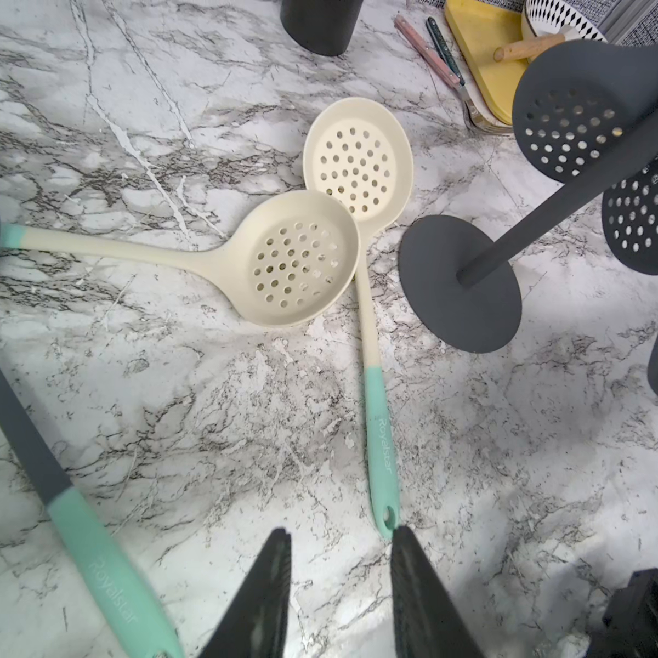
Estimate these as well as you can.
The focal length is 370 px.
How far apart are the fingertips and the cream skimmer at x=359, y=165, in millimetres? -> The cream skimmer at x=359, y=165 sits 297 mm from the gripper's fingertips.
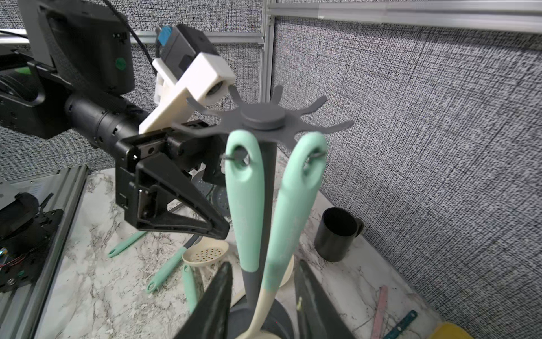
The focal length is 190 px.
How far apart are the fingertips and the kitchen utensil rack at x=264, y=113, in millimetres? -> The kitchen utensil rack at x=264, y=113 sits 81 mm from the gripper's fingertips.
